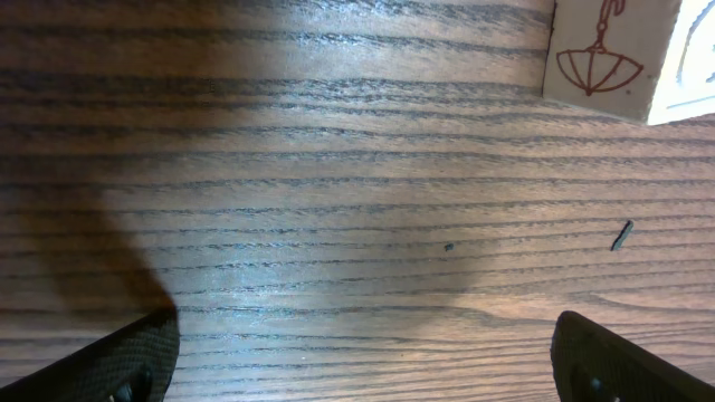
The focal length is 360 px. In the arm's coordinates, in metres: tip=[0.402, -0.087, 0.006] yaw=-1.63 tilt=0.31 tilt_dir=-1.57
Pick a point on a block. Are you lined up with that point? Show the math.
Block: at (631, 48)
Going straight down, the gripper lands at: (339, 290)
Offset right in the image: about 0.056 m
Offset up in the image: about 0.068 m
Image right, in the arm's axes = (cos(yaw), sin(yaw)) = (cos(-1.63), sin(-1.63)) = (-0.059, -0.998)
Image up, in the arm's axes = (-sin(yaw), cos(yaw)) = (0.998, -0.059)
Move = offset right * image right + offset up * image up = 0.056 * (-0.059, -0.998) + 0.068 * (0.998, -0.059) = (0.065, -0.060) m
New position = tip + move = (0.402, -0.087) + (0.065, -0.060) = (0.467, -0.147) m
Length of the move = sqrt(0.065^2 + (-0.060)^2) = 0.088 m
Lined up (within 0.02 m)? 0.088 >= 0.02, so no
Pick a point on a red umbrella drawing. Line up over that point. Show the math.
Red umbrella drawing: at (599, 70)
Going straight down, the gripper lands at: (339, 290)
Offset right in the image: about 0.056 m
Offset up in the image: about 0.063 m
Image right, in the arm's axes = (cos(yaw), sin(yaw)) = (cos(-1.63), sin(-1.63)) = (-0.059, -0.998)
Image up, in the arm's axes = (-sin(yaw), cos(yaw)) = (0.998, -0.059)
Move = offset right * image right + offset up * image up = 0.056 * (-0.059, -0.998) + 0.063 * (0.998, -0.059) = (0.060, -0.060) m
New position = tip + move = (0.402, -0.087) + (0.060, -0.060) = (0.462, -0.147) m
Length of the move = sqrt(0.060^2 + (-0.060)^2) = 0.085 m
Lined up already (within 0.02 m)? 0.085 >= 0.02, so no
